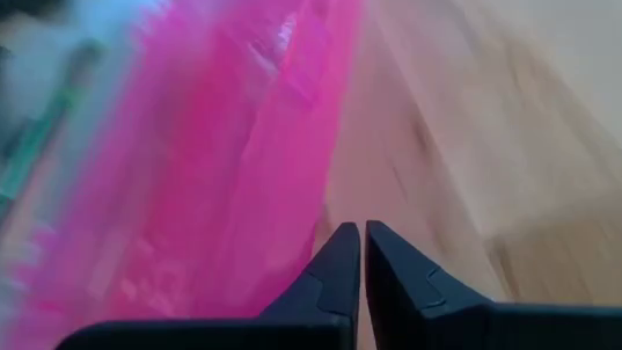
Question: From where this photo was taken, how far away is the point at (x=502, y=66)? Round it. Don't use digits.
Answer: Thirteen centimetres

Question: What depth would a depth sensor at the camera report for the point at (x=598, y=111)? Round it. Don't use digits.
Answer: Eleven centimetres

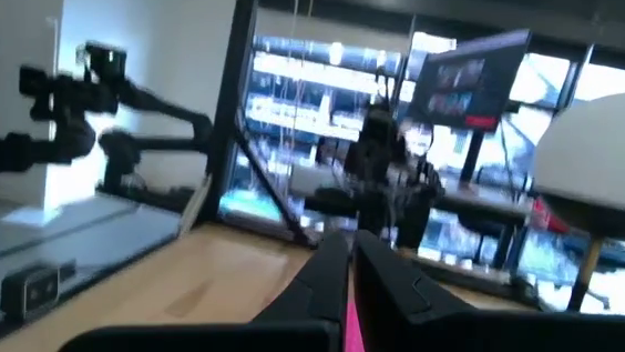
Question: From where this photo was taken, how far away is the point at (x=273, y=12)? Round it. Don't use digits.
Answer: Three hundred twenty-six centimetres

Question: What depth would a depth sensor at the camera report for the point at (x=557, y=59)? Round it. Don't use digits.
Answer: Two hundred ninety-one centimetres

